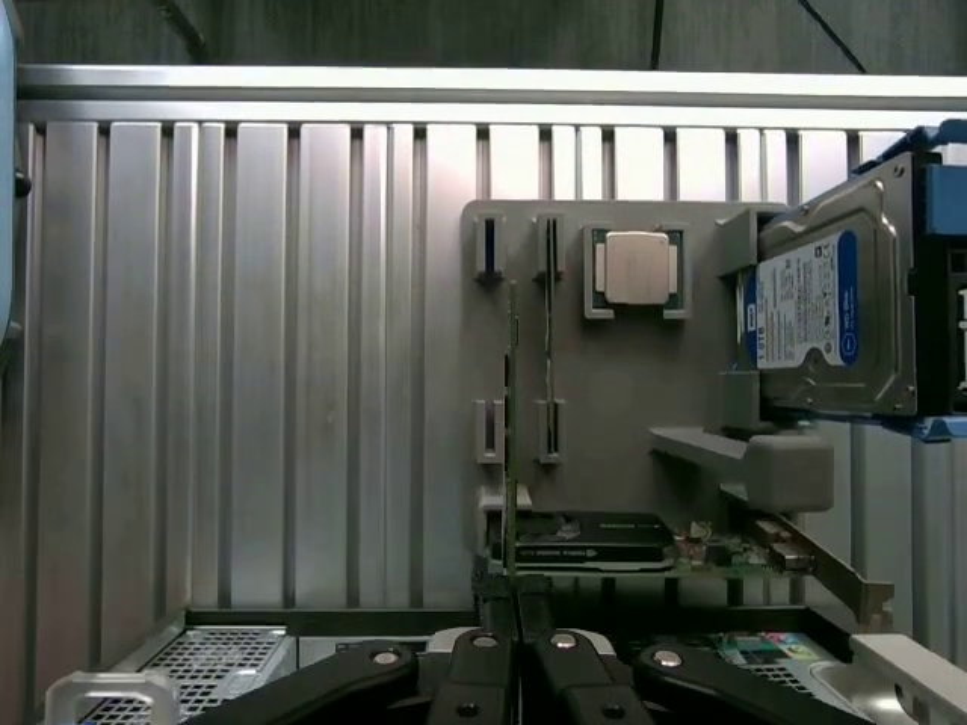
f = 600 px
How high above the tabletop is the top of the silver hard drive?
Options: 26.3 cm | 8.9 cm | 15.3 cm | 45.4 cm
15.3 cm
